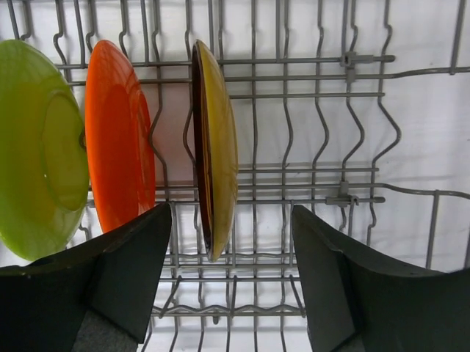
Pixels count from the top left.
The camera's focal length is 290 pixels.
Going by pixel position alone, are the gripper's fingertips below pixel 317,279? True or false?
False.
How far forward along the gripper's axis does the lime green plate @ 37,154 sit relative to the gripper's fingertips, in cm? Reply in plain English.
Projected onto the approach axis, the distance from the fingertips to the lime green plate @ 37,154 comes to 3.3cm.
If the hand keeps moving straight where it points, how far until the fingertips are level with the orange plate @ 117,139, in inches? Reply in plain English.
The approach-axis offset between the TCP and the orange plate @ 117,139 is 1.2in.
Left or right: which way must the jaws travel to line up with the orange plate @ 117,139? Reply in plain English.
Aligning the TCP with the orange plate @ 117,139 requires a shift to the left.
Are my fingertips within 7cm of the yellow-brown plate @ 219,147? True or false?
true
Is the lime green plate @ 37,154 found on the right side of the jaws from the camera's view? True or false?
false
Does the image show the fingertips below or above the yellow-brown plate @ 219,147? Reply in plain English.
In the image, the fingertips are below the yellow-brown plate @ 219,147.
